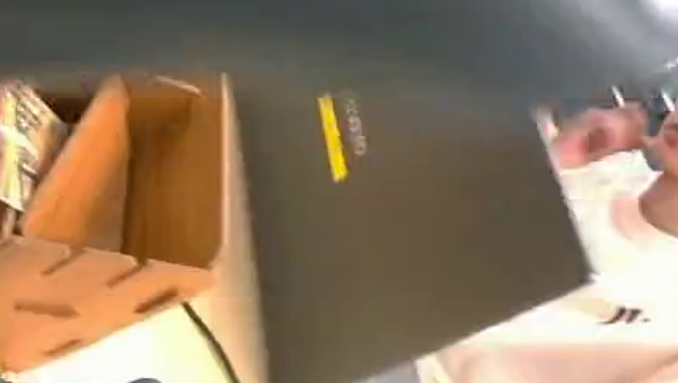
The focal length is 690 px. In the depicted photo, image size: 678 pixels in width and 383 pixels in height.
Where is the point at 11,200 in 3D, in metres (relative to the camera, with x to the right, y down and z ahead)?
(-0.125, 0.003, 0.248)

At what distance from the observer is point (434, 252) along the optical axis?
416 millimetres

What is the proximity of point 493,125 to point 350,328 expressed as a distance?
0.508 ft

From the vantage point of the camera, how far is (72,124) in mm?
299

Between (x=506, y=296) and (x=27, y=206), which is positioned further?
(x=506, y=296)

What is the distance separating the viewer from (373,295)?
17.48 inches

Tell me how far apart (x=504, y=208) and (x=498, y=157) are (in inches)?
1.23

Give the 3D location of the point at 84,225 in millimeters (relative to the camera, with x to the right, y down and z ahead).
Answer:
(-111, 15, 288)

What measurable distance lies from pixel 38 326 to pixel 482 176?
0.253m

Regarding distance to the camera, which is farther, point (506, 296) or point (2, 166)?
point (506, 296)

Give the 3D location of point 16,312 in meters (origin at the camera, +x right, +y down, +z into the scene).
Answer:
(-0.136, 0.051, 0.272)

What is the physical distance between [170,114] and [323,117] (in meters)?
0.211

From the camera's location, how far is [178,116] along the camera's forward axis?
1.097 feet

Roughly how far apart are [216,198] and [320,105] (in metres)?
0.260

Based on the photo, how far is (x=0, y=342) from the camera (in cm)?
29.4

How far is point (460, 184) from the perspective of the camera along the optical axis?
16.38 inches

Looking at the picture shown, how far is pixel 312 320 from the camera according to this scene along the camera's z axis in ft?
1.572

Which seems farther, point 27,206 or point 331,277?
point 331,277

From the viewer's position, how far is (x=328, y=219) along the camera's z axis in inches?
19.48

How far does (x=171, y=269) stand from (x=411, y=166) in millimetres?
224

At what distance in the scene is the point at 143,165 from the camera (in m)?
0.331
